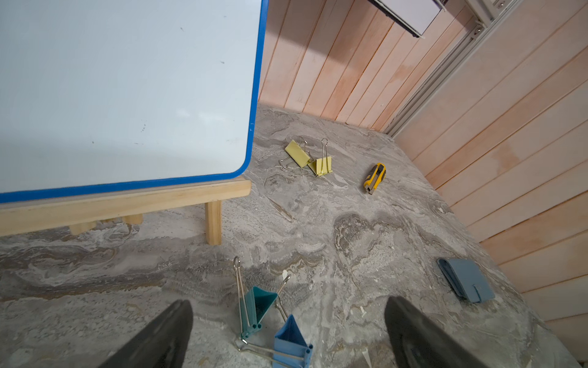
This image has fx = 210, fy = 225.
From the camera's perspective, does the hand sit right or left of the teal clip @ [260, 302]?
right
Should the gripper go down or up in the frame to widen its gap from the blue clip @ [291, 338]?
up
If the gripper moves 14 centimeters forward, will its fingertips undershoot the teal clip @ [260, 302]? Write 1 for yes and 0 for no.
0
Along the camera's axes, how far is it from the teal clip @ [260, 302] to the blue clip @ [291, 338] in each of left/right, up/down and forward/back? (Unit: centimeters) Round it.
right 3 centimeters; down 3 centimeters; back 1 centimeter
